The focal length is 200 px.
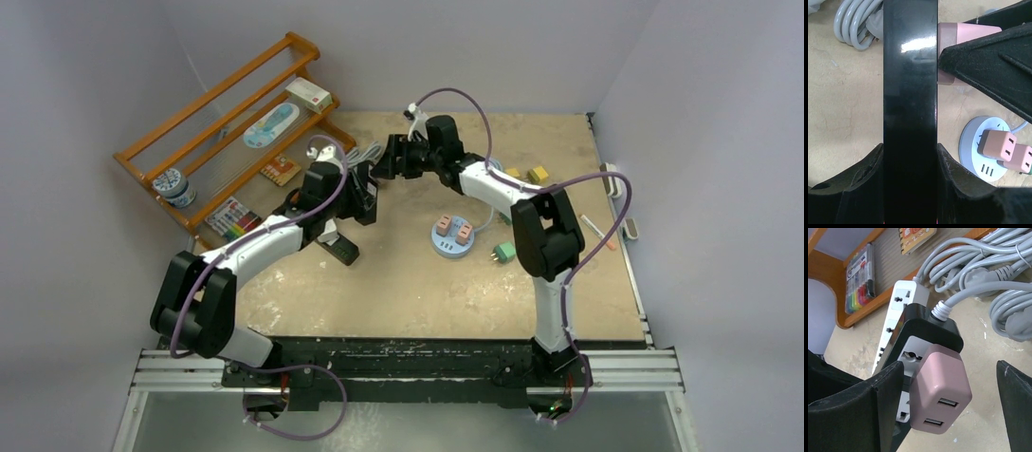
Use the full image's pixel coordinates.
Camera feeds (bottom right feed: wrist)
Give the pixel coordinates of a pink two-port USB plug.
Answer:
[939,389]

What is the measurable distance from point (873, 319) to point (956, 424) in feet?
0.991

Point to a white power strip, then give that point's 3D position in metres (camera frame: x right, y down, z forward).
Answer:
[897,307], at (-0.032, -0.048, 0.312)

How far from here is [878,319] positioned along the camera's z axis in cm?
46.8

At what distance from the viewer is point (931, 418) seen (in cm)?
12.7

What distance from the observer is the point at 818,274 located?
522 mm

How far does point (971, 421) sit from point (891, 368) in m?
0.193

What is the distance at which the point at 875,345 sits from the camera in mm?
467

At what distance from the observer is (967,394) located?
0.388 feet

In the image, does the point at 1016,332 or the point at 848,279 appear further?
the point at 848,279

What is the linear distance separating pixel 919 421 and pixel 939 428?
15 millimetres

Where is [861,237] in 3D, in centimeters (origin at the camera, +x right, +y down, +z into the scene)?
(-14.3, -25.5, 53.7)

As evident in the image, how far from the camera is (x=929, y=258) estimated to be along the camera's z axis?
310 mm

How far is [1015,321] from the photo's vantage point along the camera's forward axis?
7.67 inches

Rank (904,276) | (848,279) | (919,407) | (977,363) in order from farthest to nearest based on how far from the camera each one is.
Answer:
(848,279) → (904,276) → (977,363) → (919,407)

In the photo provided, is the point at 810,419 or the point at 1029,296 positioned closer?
the point at 810,419

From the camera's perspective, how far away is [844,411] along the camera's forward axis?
7.2 centimetres

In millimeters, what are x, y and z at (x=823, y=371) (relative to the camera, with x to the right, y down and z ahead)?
(-87, 29, 199)
